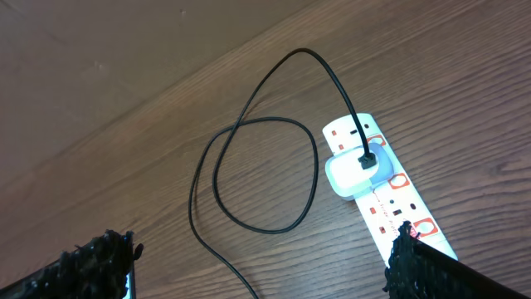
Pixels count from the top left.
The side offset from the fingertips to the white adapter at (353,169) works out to 97 millimeters to the right.
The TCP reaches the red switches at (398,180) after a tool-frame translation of 152 millimeters to the right, 88 millimeters down and 190 millimeters forward.
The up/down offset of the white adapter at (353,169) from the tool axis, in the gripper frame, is 72 millimeters down.
